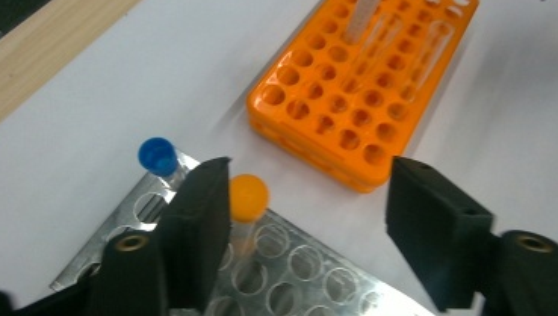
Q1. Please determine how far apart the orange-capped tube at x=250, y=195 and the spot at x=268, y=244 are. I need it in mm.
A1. 57 mm

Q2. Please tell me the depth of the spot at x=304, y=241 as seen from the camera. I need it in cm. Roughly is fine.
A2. 19 cm

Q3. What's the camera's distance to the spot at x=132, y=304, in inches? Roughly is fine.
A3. 2 in

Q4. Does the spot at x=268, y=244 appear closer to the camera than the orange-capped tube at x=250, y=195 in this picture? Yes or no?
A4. no

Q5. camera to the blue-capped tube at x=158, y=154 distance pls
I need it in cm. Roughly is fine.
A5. 15 cm

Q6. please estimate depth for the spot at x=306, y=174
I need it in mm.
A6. 287 mm

